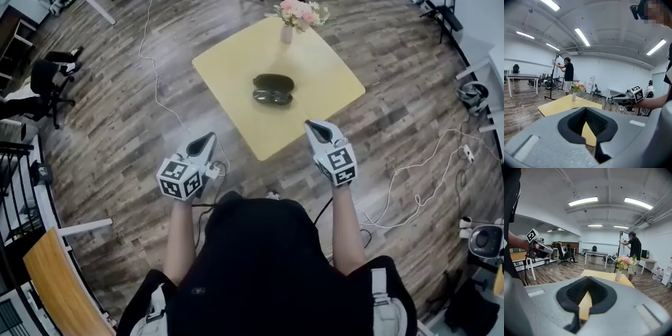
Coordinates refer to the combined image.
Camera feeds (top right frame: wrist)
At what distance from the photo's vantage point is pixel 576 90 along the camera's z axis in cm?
67.3

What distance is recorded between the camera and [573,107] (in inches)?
22.25

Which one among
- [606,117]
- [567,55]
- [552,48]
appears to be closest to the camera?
[606,117]

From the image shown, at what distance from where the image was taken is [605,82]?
3.447 metres

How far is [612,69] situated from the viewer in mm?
3280

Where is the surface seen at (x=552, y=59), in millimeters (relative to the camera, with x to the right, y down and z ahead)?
(-3719, -2544, 4169)

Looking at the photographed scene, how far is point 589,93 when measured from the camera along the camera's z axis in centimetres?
360.0

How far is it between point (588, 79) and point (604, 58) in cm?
207.3

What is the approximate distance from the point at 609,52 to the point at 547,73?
18.631 ft

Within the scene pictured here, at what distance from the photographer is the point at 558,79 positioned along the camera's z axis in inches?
196.77

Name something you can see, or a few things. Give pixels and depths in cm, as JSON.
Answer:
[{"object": "table", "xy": [562, 105], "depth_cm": 53.8}]

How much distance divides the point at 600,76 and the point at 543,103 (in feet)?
11.612

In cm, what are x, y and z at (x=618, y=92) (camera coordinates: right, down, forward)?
(189.8, 52.1, 279.9)

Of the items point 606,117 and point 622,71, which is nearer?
point 606,117

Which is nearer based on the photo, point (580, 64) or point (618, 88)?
point (618, 88)

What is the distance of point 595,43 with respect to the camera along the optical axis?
118.78 inches

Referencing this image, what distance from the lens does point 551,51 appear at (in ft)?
12.263

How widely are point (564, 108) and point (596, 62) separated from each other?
3834mm
